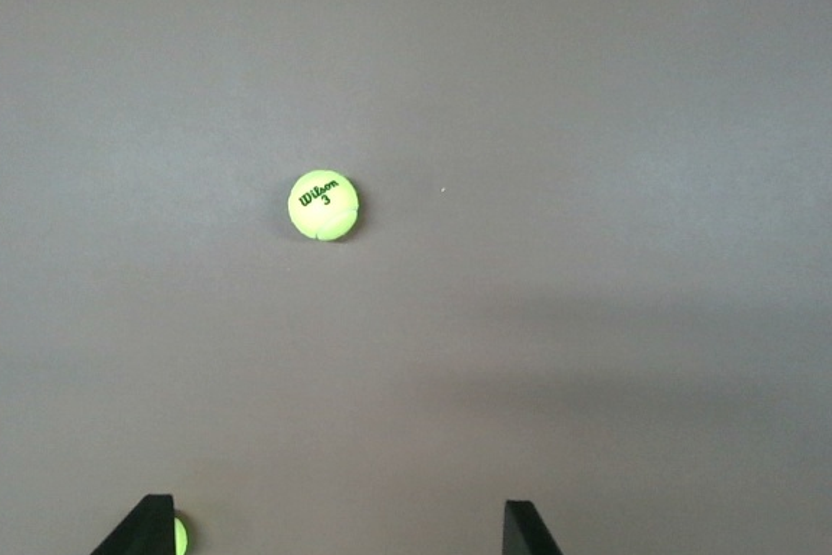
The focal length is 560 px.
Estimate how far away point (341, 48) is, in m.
0.564
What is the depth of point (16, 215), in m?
0.603
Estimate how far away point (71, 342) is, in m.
0.623
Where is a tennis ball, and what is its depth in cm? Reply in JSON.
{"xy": [323, 198], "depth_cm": 52.7}
